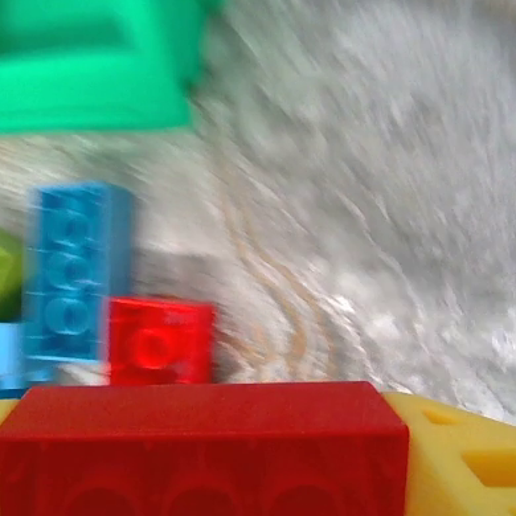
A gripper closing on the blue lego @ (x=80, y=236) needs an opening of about 3.8 cm.
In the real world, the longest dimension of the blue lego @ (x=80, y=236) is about 6.3 cm.
